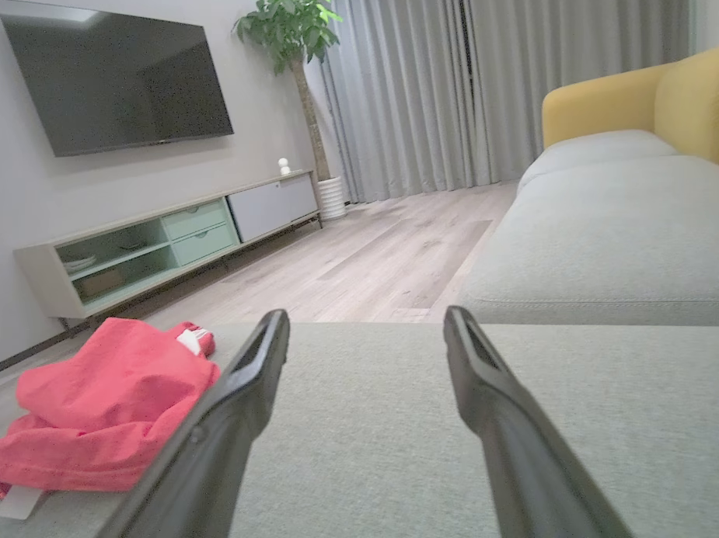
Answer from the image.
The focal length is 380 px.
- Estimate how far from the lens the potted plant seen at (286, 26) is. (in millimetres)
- 2870 millimetres
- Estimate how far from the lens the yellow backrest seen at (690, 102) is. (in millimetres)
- 1388 millimetres
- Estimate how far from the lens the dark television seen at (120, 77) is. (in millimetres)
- 2079 millimetres
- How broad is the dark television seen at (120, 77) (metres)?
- 0.727 metres
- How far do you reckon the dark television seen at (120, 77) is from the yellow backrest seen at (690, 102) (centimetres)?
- 270.1 centimetres
